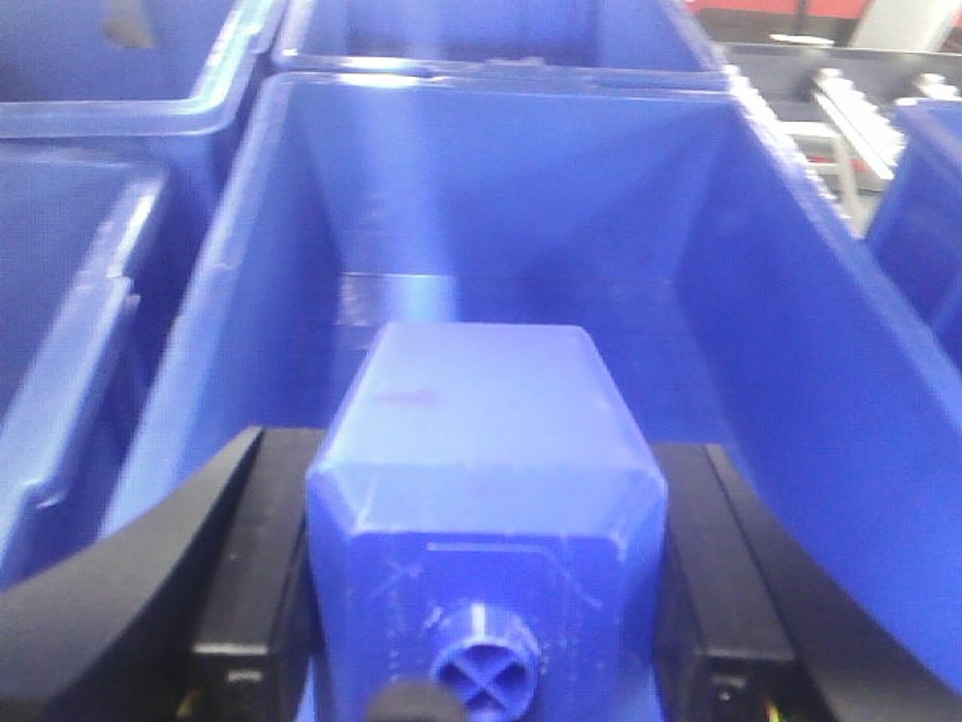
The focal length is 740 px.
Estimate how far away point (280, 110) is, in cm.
49.3
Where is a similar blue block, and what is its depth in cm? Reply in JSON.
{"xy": [481, 436], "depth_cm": 9.3}
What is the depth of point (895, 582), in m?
0.35
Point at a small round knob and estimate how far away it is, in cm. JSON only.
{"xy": [484, 668], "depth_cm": 8.2}
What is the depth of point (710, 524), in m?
0.09
